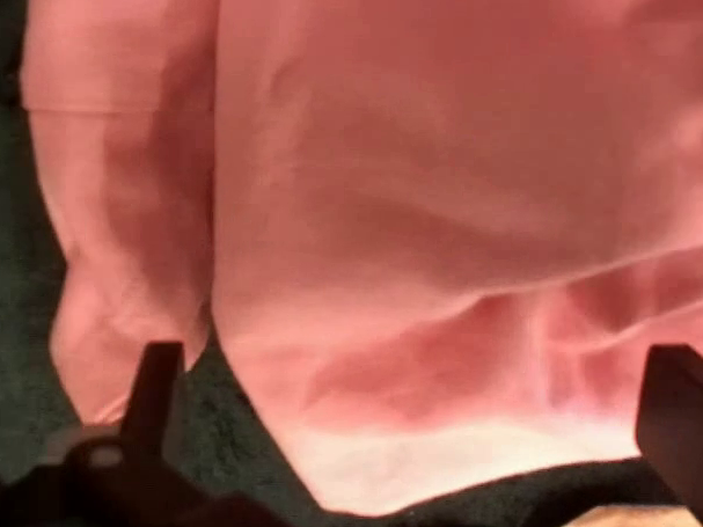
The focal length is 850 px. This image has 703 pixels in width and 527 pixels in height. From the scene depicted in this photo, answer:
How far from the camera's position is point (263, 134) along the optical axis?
0.163 metres

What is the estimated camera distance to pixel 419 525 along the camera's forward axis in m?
0.272

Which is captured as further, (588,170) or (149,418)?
(588,170)

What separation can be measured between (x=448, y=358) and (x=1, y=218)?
0.371 feet

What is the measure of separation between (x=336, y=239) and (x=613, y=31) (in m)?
0.062

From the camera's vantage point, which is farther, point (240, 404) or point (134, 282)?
point (240, 404)

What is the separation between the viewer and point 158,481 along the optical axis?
107 millimetres

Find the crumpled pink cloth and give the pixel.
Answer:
[460, 158]

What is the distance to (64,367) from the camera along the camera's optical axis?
0.191m

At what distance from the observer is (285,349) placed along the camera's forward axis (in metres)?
0.183

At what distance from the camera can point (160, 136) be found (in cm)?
17.9

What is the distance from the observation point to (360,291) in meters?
0.170

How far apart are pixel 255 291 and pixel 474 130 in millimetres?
55

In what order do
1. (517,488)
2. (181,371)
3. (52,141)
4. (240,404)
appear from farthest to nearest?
(517,488), (240,404), (52,141), (181,371)

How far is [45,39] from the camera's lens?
16.6cm

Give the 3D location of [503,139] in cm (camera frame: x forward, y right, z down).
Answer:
(15.4, 2.6, -2.2)

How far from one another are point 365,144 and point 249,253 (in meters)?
0.033

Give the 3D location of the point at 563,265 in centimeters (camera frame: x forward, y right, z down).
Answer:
(15.5, 3.7, 0.0)
